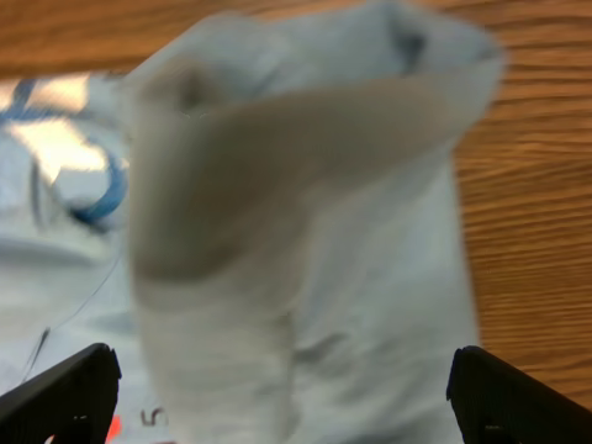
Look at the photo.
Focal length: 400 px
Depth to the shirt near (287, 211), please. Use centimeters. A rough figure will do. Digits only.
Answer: 18
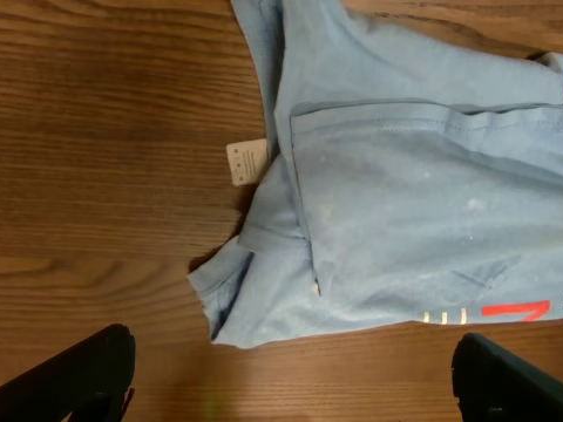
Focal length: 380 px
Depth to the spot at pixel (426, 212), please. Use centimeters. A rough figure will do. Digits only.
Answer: 22
